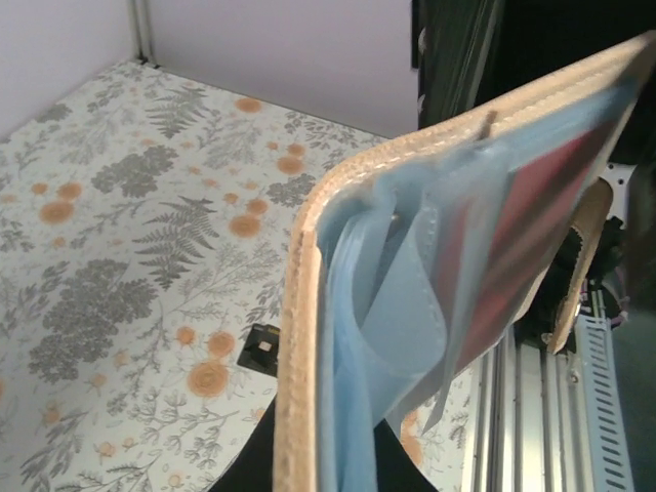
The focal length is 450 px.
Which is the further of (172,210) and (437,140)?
(172,210)

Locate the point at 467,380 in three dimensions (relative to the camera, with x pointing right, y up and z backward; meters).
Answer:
(0.153, -0.148, -0.490)

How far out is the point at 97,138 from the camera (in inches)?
25.80

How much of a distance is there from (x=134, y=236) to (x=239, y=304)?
6.55 inches

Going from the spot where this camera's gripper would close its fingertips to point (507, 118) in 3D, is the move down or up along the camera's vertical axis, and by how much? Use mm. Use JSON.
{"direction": "up", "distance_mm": 55}

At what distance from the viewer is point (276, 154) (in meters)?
0.696

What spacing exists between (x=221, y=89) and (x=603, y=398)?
734 mm

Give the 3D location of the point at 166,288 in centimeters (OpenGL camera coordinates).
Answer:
(-18.6, -4.9, -50.5)

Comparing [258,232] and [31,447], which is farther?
[258,232]

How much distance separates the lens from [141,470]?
1.246ft

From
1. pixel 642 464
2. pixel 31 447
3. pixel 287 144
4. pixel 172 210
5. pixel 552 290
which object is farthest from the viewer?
pixel 287 144

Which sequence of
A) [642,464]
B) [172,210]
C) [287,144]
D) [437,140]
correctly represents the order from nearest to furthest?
[437,140]
[642,464]
[172,210]
[287,144]

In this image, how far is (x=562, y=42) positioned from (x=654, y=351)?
572mm

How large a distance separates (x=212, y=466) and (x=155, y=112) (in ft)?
1.844

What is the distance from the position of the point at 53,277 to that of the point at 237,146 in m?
0.326

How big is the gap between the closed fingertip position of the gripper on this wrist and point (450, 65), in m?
0.079

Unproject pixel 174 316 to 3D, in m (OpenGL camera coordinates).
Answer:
(-0.169, -0.077, -0.483)

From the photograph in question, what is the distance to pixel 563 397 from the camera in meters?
0.490

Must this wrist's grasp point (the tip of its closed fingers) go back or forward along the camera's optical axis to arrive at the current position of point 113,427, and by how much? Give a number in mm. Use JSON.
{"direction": "forward", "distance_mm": 303}

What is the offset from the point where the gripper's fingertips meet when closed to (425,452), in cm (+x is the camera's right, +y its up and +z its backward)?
(9.5, -16.6, -33.6)

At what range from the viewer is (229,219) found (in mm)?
589

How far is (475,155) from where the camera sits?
73 mm

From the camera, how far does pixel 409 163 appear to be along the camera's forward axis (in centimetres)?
6.9

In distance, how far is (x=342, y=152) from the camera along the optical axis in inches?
28.53

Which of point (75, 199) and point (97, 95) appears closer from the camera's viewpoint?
point (75, 199)

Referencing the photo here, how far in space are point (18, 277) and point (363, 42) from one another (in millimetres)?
606

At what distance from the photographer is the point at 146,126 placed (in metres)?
0.693
